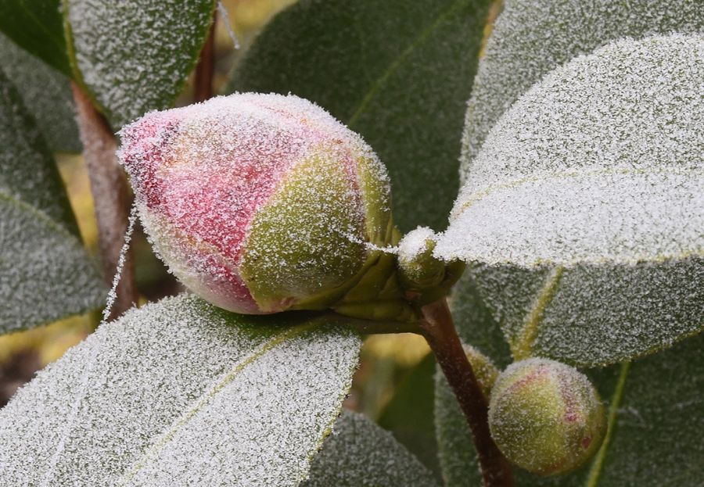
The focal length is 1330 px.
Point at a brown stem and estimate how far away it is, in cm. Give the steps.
Location: (106, 195)
Edges: (73, 83), (125, 310)
Size in pixels = sqrt((125 - 73)^2 + (310 - 83)^2) = 233 px
Actual size ≈ 3.1 cm
Distance from the camera = focal length * actual size / size in pixels = 1330 * 3.1 / 233 = 17.7 cm
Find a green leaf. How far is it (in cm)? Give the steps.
Location: (414, 413)
Edges: (413, 367), (424, 464)
Size in pixels = sqrt((424 - 413)^2 + (464 - 367)^2) = 98 px
Actual size ≈ 1.6 cm
Distance from the camera = focal length * actual size / size in pixels = 1330 * 1.6 / 98 = 21.7 cm
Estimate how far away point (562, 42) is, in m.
0.142
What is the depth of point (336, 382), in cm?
12.2
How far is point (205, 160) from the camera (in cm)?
11.9
